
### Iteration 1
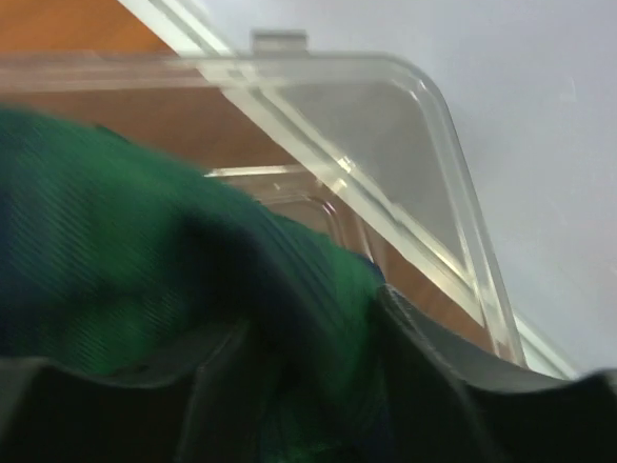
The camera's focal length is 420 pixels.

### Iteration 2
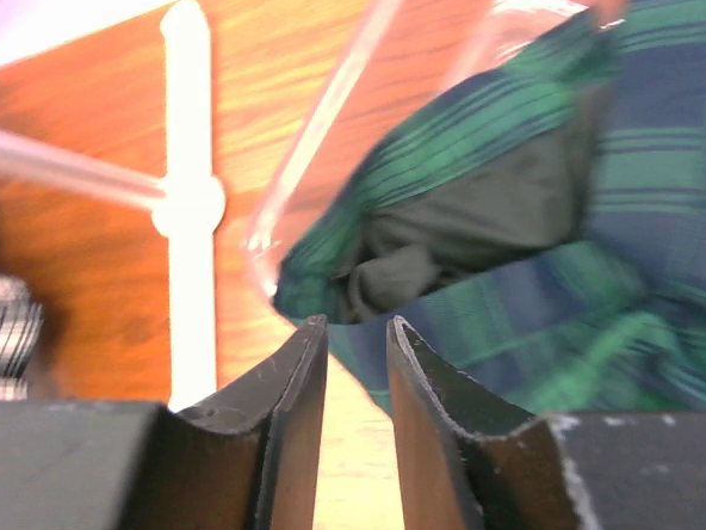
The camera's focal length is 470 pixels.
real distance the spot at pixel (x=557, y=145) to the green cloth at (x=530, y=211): 0.037 m
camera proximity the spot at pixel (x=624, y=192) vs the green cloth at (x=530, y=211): The spot at pixel (x=624, y=192)
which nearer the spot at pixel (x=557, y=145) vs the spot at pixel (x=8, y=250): The spot at pixel (x=557, y=145)
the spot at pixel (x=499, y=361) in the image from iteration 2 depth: 0.230 m
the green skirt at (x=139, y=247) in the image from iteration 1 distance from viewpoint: 0.113 m
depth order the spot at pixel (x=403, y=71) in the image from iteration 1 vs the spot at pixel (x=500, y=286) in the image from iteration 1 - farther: The spot at pixel (x=500, y=286) in the image from iteration 1
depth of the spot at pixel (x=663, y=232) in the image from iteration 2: 0.201 m
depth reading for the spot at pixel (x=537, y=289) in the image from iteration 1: 0.334 m
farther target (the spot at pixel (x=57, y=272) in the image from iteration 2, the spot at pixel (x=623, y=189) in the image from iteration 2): The spot at pixel (x=57, y=272) in the image from iteration 2
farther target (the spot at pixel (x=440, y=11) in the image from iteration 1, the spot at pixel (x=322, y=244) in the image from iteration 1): The spot at pixel (x=440, y=11) in the image from iteration 1
